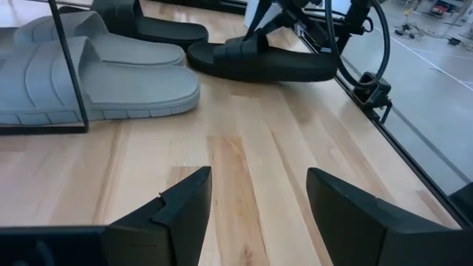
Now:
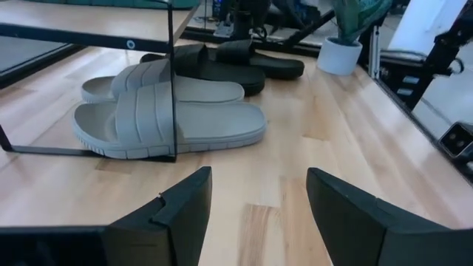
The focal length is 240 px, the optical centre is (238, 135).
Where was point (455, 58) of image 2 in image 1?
[366, 18]
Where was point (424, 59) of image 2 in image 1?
[343, 18]
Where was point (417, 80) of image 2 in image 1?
[337, 38]
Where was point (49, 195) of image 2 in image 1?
out of view
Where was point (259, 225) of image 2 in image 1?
hidden
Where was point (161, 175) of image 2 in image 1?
[70, 148]
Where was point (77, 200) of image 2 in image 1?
out of view
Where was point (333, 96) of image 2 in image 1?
hidden
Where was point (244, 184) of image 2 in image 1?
[170, 148]
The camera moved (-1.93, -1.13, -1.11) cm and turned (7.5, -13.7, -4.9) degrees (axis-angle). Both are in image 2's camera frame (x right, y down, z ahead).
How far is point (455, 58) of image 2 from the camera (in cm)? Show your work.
Same point in image 1: (366, 18)
Lens distortion: small
With the camera's turn undone = (366, 18) rotated by (-7.5, 13.7, 4.9) degrees = (452, 53)
Parallax in y = 53 − 58 = -5 px, too small to triangulate
Depth by eye ≈ 67.1 cm
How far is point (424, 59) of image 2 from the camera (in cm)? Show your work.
Same point in image 1: (343, 18)
Lens distortion: small
With the camera's turn undone = (343, 18) rotated by (-7.5, 13.7, 4.9) degrees = (422, 53)
Parallax in y = 53 − 59 = -6 px, too small to triangulate
Depth by eye ≈ 65.2 cm
